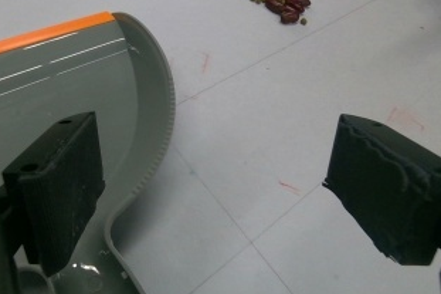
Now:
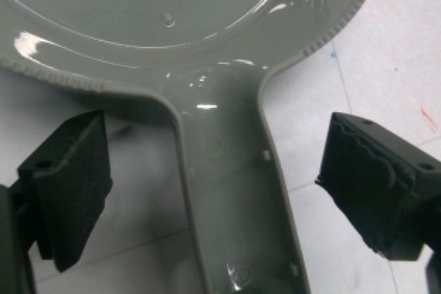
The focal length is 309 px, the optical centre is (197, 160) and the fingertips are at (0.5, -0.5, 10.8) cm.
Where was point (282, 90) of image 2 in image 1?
[160, 213]
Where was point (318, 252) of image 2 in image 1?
out of view
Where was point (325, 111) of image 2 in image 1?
[201, 215]
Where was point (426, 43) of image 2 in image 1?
[260, 135]
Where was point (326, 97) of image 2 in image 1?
[198, 204]
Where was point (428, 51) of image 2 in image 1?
[265, 140]
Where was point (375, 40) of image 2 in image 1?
[219, 149]
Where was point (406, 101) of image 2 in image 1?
[264, 181]
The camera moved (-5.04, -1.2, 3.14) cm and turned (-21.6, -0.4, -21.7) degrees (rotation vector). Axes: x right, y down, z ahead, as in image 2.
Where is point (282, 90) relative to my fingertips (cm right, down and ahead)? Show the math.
Same point in image 1: (160, 213)
Lens distortion: small
With the camera's turn undone = (160, 213) rotated by (21.6, 0.4, 21.7) degrees = (167, 80)
Parallax in x = 167 - 282 = -115 px
Pixels from centre = 167 - 197 = -30 px
Depth = (focal length × move right - pixels from centre × move ahead) / parallax = (309 × (-5.04) - (-30) × 3.14) / (-115) = (-1557.36 - (-94.2)) / (-115) = -1463.16 / (-115) = 12.7 cm
Right of the camera = (x - centre x) × depth / focal length = (282 - 197) × 12.7 / 309 = 3.5 cm
Down from the camera = (y - centre y) × depth / focal length = (90 - 160) × 12.7 / 309 = -2.9 cm
Offset = (right, down, depth) - fingertips = (3.5, -2.9, 12.7) - (0.5, -0.5, 10.8) = (3.0, -2.4, 1.9) cm
Between the fingers? no
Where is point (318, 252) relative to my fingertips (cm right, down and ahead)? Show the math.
Same point in image 1: out of view, so can't triangulate
Depth by eye ≈ 12.8 cm
Right of the camera = (x - centre x) × depth / focal length = (318 - 197) × 12.8 / 309 = 5.0 cm
Down from the camera = (y - centre y) × depth / focal length = (252 - 160) × 12.8 / 309 = 3.8 cm
Offset = (right, down, depth) - fingertips = (5.0, 3.8, 12.8) - (0.5, -0.5, 10.8) = (4.5, 4.3, 2.0) cm
Between the fingers? no
